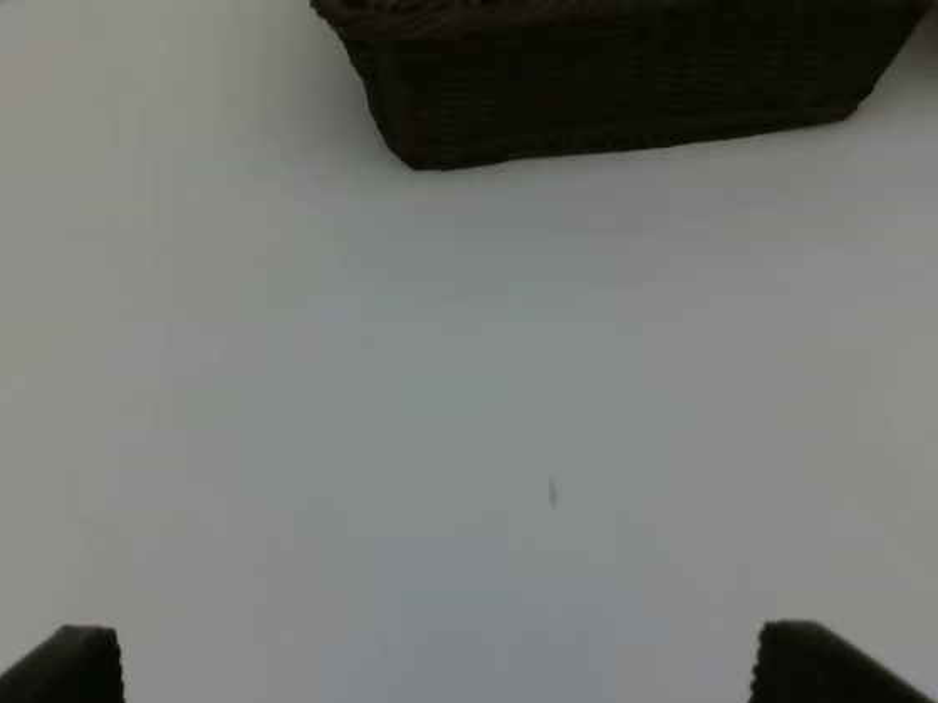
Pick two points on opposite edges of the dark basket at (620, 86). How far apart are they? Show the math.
Physical size ≈ 24.2 cm
Edges: (363, 85), (875, 85)
Apparent size = 875 − 363 = 512 px
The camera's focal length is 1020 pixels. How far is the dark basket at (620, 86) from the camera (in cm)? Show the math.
Distance = focal length × physical size / apparent size = 1020 × 24.2 / 512 = 48.2 cm
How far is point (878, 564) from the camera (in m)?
0.377
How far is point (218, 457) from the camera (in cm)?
40.7
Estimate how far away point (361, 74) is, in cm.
44.6
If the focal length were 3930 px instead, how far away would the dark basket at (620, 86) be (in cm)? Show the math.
Distance = focal length × physical size / apparent size = 3930 × 24.2 / 512 = 185.8 cm
